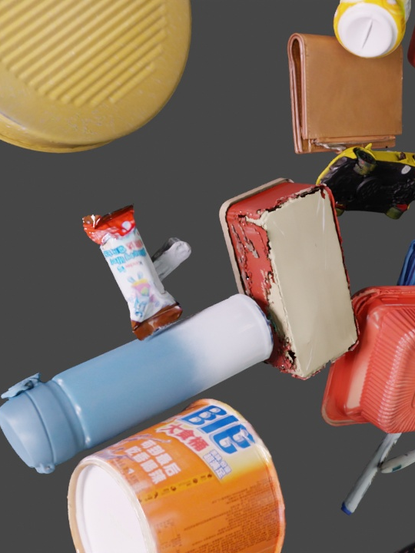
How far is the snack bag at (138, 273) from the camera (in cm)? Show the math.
Endpoints: (107, 213), (163, 328)
Physical size ~ 10.0 cm
Size in the image = sqrt((163 - 107)**2 + (328 - 213)**2) = 128 px
Focal length ~ 710 px
Depth = focal length * physical size / size in the image = 710 * 10.0 / 128 = 55.5 cm
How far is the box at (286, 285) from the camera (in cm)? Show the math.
Endpoints: (268, 182), (318, 372)
Physical size ~ 17.9 cm
Size in the image = sqrt((318 - 268)**2 + (372 - 182)**2) = 196 px
Depth = focal length * physical size / size in the image = 710 * 17.9 / 196 = 64.8 cm
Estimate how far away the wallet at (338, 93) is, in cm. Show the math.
Endpoints: (328, 35), (328, 151)
Physical size ~ 11.0 cm
Size in the image = 151 - 35 = 116 px
Depth = focal length * physical size / size in the image = 710 * 11.0 / 116 = 67.3 cm
